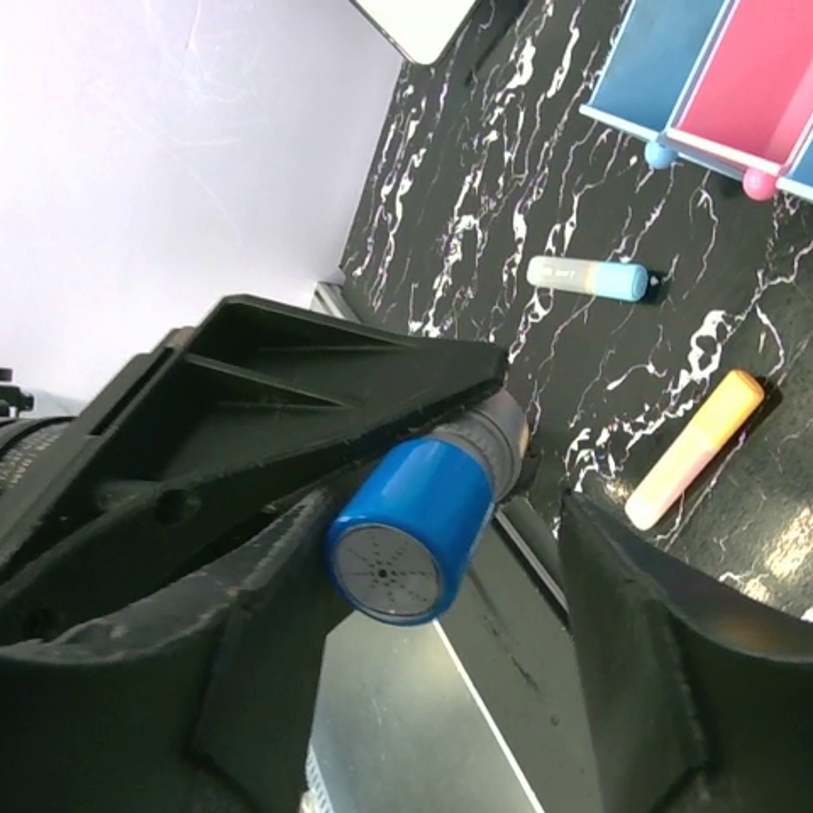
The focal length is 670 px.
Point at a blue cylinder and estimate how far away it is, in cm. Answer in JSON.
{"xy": [405, 534], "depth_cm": 11.9}
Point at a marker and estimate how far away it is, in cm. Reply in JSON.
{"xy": [615, 280], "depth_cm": 44.2}
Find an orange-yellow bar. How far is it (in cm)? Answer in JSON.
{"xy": [732, 402], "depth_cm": 36.5}
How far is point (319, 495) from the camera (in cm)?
13.6
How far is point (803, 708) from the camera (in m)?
0.049
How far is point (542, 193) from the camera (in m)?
0.535
